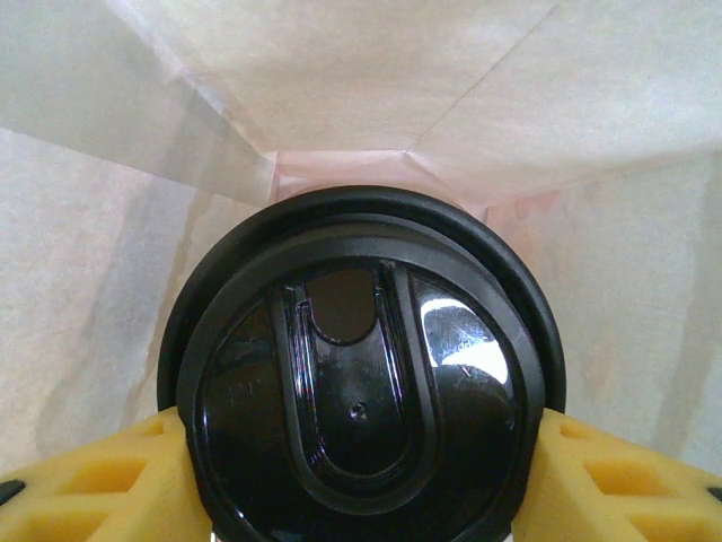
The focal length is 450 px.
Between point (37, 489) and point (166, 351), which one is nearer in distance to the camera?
point (37, 489)

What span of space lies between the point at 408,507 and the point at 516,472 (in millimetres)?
21

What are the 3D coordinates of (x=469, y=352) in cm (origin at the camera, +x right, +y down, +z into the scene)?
(2.1, 1.5, 8.1)

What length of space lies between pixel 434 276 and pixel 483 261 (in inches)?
0.67

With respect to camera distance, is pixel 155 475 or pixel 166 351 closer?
pixel 155 475

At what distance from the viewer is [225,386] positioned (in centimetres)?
8.0

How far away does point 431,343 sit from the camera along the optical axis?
0.081m

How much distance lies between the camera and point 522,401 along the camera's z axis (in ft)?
0.265

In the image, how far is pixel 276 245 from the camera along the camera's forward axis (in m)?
0.079

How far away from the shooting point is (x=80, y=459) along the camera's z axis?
2.81 inches

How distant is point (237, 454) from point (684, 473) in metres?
0.073

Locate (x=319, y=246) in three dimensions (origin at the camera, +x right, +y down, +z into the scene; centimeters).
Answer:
(-0.6, -0.4, 7.6)

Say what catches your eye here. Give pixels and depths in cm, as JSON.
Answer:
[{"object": "takeout coffee", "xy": [361, 395], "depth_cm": 8.2}]

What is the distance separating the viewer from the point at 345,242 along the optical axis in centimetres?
7.6

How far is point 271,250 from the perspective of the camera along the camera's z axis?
0.078 m

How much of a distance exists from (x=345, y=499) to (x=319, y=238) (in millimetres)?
47

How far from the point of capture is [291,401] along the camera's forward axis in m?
0.079
